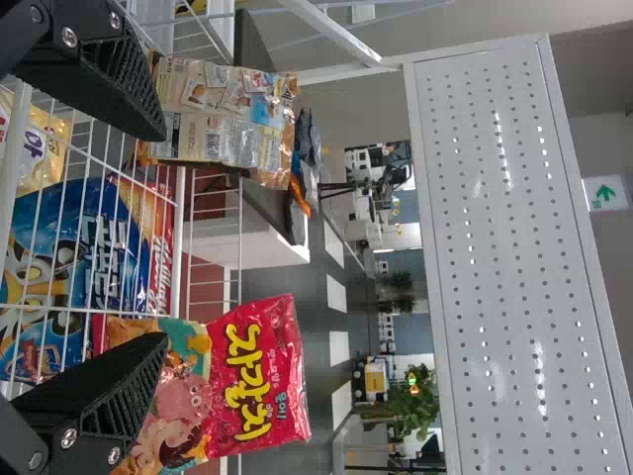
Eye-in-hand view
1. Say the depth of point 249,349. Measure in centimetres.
45.2 centimetres
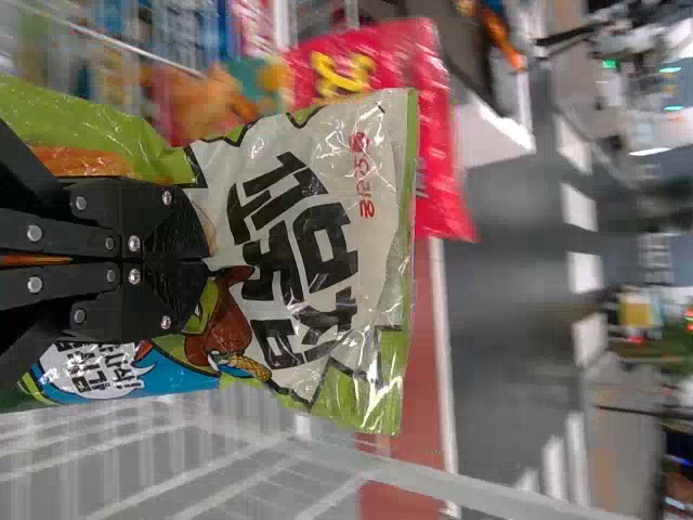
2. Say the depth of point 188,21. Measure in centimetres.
40.9 centimetres
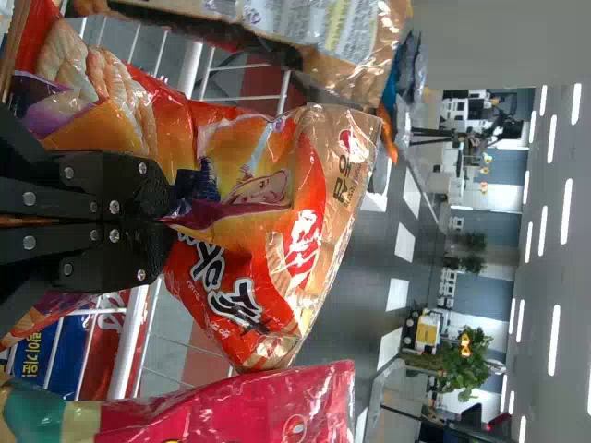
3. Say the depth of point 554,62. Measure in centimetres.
174.4 centimetres
